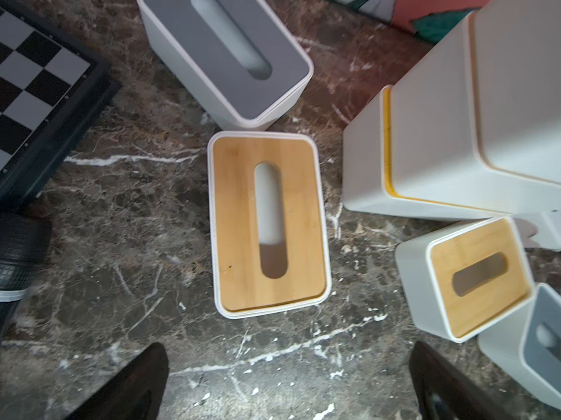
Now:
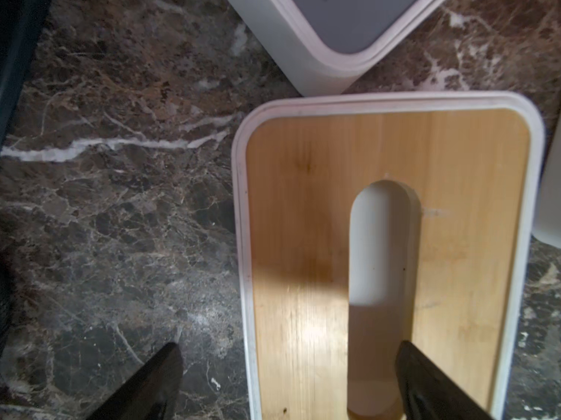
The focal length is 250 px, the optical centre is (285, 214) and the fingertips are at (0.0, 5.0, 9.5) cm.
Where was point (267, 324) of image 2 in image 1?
[221, 218]
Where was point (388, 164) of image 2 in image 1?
[266, 155]
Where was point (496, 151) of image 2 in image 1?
[302, 153]
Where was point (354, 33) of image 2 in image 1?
[251, 111]
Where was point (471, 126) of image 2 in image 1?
[292, 144]
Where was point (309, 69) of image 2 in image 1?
[234, 124]
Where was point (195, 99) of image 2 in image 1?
[181, 140]
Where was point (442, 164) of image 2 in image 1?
[285, 156]
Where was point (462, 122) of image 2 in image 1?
[289, 143]
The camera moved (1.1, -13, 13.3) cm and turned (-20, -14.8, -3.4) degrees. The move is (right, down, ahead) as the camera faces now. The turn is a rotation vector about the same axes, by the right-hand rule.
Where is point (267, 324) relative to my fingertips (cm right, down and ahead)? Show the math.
Match in image 1: (221, 218)
Lens distortion: small
Corrected for the turn = (221, 218) rotated by (20, 14.8, 3.4) degrees = (288, 126)
Parallax in y = 126 - 324 = -198 px
Pixels from centre = 126 - 214 = -88 px
Depth = (focal length · move down - pixels from centre · move ahead) / parallax = (250 · (-13) - (-88) · 13.3) / (-198) = (-3250 - (-1170.4)) / (-198) = -2079.6 / (-198) = 10.5 cm
Right of the camera ≈ -0.8 cm
Down from the camera ≈ 4.3 cm
Offset = (right, down, depth) - fingertips = (-0.8, 4.3, 10.5) - (0.0, 5.0, 9.5) = (-0.8, -0.7, 1.0) cm
Between the fingers? maybe
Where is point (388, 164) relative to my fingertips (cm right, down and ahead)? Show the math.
Match in image 1: (266, 155)
Lens distortion: small, but non-square pixels can throw off triangulation
Depth ≈ 9.8 cm
Right of the camera ≈ 4.0 cm
Down from the camera ≈ -1.8 cm
Offset = (right, down, depth) - fingertips = (4.0, -1.8, 9.8) - (0.0, 5.0, 9.5) = (4.0, -6.8, 0.3) cm
Between the fingers? no
